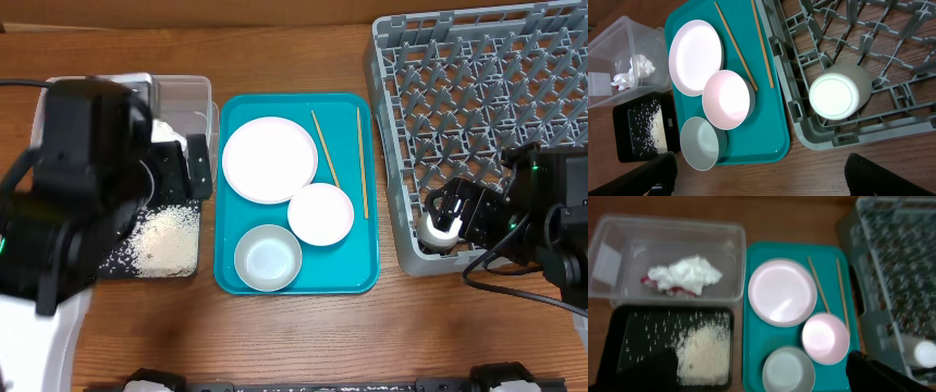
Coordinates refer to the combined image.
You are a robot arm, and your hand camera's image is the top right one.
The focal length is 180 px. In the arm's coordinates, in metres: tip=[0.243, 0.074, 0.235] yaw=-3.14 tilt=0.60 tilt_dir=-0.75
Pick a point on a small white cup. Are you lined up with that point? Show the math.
Small white cup: at (837, 93)
Where the gripper would land, going straight down: (823, 113)
Gap right in the image ≈ 0.030 m
Gap up in the image ≈ 0.037 m
Image right, in the arm's axes = (cos(yaw), sin(yaw)) = (cos(-3.14), sin(-3.14)) = (-1.000, -0.002)
Image up, in the arm's axes = (-sin(yaw), cos(yaw)) = (0.002, -1.000)
Move = gap right × image right + gap up × image up = 0.030 × (-1.000, -0.002) + 0.037 × (0.002, -1.000) = (-0.030, -0.037) m
New position = tip + move = (0.243, 0.074) + (-0.030, -0.037) = (0.213, 0.037) m
Distance to move = √((-0.030)² + (-0.037)²) = 0.048 m
Lined up (within 0.02 m)? 0.048 ≥ 0.02, so no
